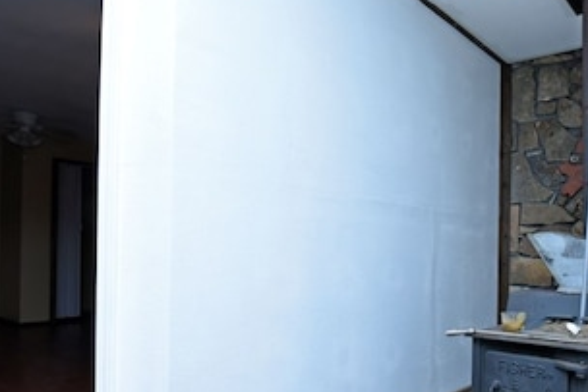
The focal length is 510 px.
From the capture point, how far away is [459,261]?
314 centimetres

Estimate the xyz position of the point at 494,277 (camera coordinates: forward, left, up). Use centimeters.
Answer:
(345, -146, -59)

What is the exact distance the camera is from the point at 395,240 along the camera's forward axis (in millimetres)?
2701

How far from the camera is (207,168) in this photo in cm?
195

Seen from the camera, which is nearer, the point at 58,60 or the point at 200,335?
the point at 200,335

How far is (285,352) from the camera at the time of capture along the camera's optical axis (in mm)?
2126

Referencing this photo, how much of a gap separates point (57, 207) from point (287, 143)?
230 inches

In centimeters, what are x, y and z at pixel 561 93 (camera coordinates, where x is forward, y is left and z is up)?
(339, -188, 72)

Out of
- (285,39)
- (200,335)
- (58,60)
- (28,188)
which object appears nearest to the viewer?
(200,335)

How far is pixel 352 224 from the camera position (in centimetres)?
248

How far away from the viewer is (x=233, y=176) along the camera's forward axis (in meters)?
2.03

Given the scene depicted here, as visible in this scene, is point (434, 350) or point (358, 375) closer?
point (358, 375)

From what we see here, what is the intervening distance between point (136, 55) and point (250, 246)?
29.6 inches

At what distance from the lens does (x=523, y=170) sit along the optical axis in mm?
3504

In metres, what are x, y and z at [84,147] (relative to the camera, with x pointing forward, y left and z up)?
(7.41, 2.58, 0.54)

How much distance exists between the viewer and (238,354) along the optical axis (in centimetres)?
197

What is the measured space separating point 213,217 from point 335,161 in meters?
0.73

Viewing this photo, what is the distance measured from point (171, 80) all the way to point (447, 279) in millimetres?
1985

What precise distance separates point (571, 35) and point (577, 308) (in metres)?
2.00

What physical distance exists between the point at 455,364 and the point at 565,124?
1820 millimetres

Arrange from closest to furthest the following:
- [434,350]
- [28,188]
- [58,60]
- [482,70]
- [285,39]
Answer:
[285,39], [434,350], [482,70], [58,60], [28,188]

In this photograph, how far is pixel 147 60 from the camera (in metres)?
1.90
